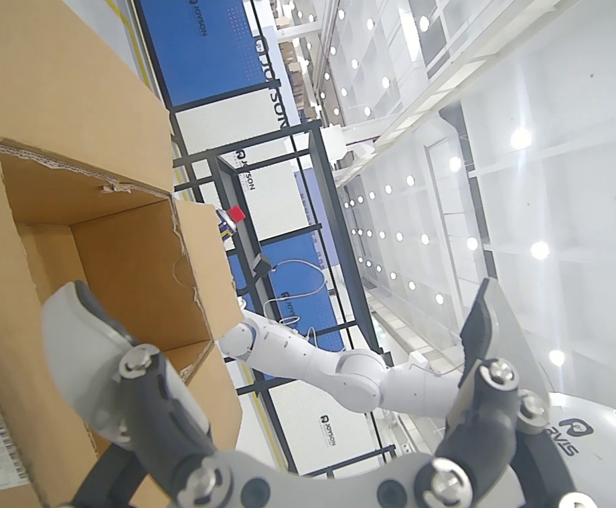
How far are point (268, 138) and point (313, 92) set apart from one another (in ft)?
20.052

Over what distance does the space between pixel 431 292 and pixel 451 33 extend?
173.21 inches

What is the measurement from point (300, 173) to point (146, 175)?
2798mm

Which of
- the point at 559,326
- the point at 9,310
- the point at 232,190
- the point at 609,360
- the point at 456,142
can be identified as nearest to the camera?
the point at 9,310

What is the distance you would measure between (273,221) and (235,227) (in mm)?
2455

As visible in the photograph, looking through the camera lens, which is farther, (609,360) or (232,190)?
(609,360)

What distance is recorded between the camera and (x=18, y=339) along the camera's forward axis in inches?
7.09

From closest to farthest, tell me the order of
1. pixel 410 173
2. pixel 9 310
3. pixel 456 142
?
1. pixel 9 310
2. pixel 456 142
3. pixel 410 173

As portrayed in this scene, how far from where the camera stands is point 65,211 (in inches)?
15.52

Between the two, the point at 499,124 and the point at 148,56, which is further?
the point at 499,124

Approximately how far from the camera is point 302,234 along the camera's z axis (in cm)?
316.9

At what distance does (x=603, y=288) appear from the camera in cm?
339.9

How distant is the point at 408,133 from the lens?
18.864 ft

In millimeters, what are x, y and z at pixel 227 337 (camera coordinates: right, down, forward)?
(-177, 186, 712)

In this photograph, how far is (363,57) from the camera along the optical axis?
5553 millimetres

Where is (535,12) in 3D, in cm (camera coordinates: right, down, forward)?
(235.8, -252.8, 312.3)

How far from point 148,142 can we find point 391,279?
7.113 m

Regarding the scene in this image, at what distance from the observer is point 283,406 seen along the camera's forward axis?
10.164 ft

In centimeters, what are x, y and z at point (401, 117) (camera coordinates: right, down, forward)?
(148.4, -217.1, 507.3)

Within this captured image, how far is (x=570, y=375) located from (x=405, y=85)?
4825 millimetres

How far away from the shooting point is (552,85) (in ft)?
11.344

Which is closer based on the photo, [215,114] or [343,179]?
[215,114]

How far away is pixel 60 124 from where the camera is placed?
24.3 cm
